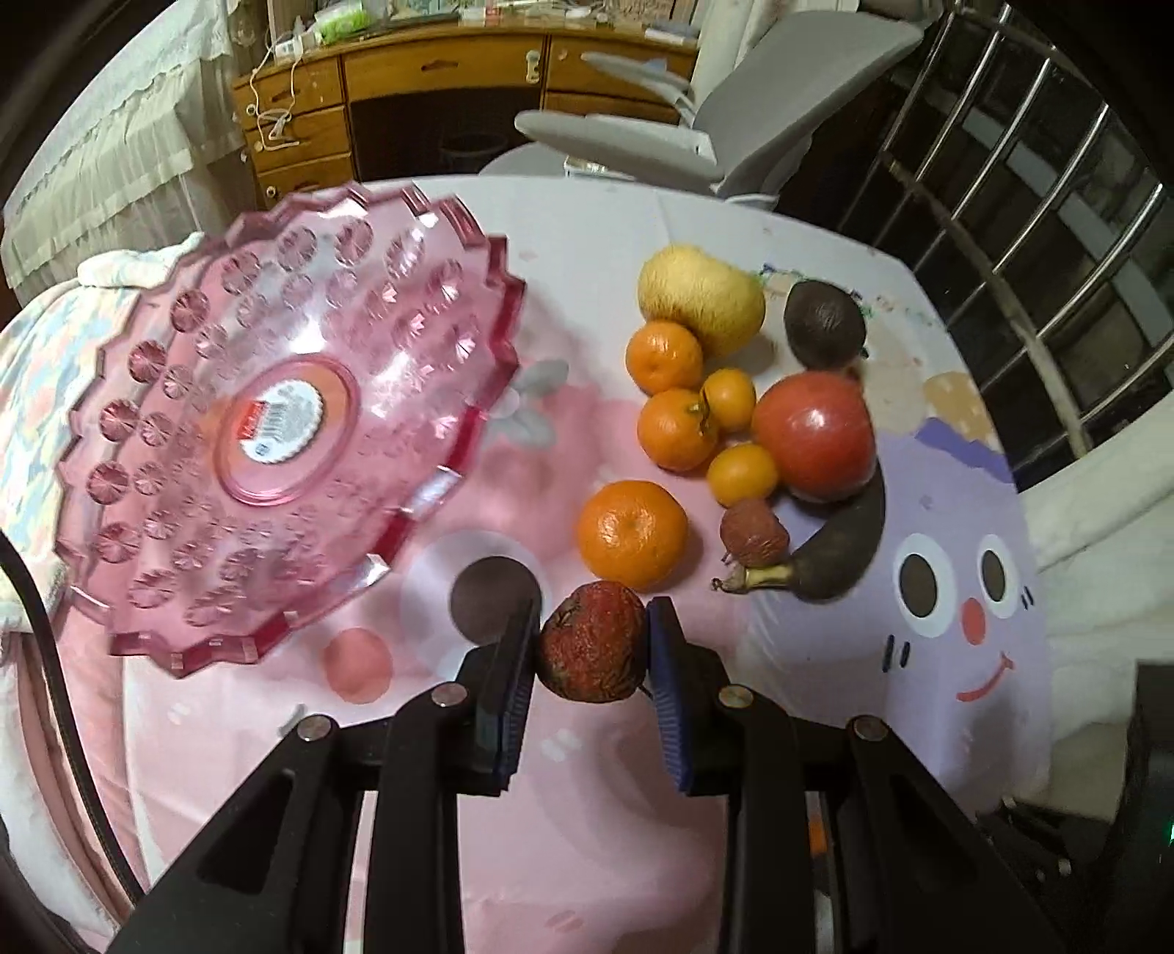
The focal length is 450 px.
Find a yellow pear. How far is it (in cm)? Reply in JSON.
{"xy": [701, 298], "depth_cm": 20.9}
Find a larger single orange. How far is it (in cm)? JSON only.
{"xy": [632, 533], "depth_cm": 17.7}
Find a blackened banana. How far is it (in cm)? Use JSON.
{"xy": [830, 558], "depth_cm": 19.5}
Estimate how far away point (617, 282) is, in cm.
28.2
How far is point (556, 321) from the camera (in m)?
0.26
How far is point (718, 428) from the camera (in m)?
0.23
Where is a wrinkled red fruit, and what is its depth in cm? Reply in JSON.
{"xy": [592, 652], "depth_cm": 10.4}
